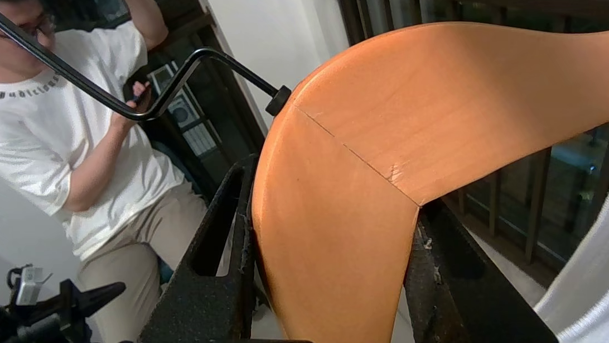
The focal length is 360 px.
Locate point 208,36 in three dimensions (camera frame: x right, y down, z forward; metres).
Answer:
(-0.355, -0.498, 1.332)

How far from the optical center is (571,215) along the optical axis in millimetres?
855

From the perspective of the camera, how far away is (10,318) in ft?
1.67

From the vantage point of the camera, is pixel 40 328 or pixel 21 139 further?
pixel 21 139

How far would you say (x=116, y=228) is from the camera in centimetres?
107.5

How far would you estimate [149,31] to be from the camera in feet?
3.70

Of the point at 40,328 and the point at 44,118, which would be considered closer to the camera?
the point at 40,328

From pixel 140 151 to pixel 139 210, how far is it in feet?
0.63

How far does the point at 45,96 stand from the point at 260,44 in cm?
74.1

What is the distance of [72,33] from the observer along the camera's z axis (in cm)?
107.6

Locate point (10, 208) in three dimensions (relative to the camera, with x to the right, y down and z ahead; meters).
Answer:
(-1.043, 0.130, 1.241)

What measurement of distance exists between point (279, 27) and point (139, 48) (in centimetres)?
52.8

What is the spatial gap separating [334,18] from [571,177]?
0.96 meters

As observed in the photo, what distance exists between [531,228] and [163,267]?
1113 millimetres

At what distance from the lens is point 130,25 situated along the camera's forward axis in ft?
3.73

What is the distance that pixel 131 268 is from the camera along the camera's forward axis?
1065 millimetres

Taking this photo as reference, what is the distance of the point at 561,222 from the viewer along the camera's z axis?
2.937ft

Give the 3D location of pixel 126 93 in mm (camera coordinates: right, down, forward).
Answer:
(-587, -255, 1173)

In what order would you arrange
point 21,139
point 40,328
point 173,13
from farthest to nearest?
point 173,13, point 21,139, point 40,328

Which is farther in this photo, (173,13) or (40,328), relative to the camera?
(173,13)

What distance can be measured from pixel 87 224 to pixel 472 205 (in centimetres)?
122.0

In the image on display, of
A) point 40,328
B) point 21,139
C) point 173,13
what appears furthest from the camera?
point 173,13

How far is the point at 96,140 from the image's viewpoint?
1066 mm
